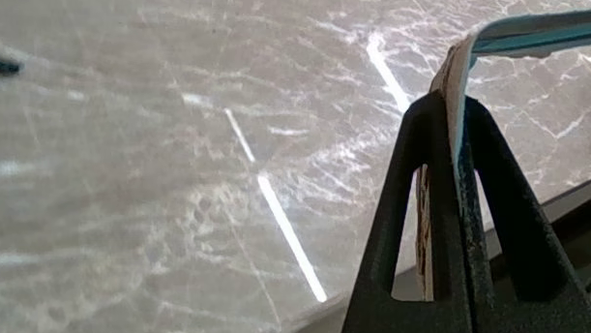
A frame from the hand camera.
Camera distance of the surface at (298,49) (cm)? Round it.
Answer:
38
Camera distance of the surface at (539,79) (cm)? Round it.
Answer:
49
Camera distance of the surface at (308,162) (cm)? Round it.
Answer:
34
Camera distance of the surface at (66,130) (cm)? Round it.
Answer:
29
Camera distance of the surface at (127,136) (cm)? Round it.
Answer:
30
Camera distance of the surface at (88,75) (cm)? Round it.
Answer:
31
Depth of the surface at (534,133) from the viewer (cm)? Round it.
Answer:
45
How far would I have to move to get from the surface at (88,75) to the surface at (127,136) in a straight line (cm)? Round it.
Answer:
4
